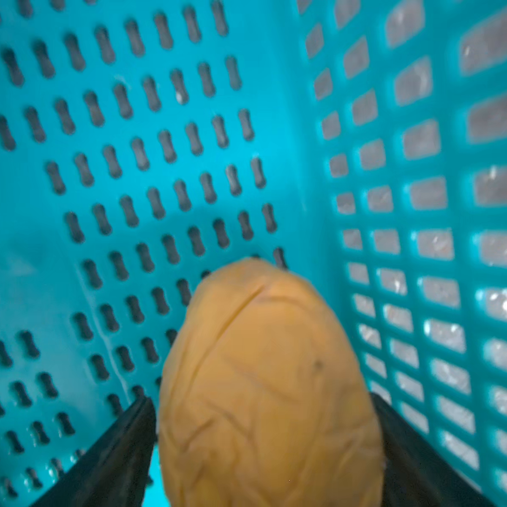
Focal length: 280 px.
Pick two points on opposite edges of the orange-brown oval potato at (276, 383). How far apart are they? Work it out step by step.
True span: about 5.0 cm
Edges: (162, 383), (363, 383)
Apparent span = 363 - 162 = 201 px
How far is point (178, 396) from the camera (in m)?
0.067
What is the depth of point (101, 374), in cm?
10.3
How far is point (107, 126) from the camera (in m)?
0.089
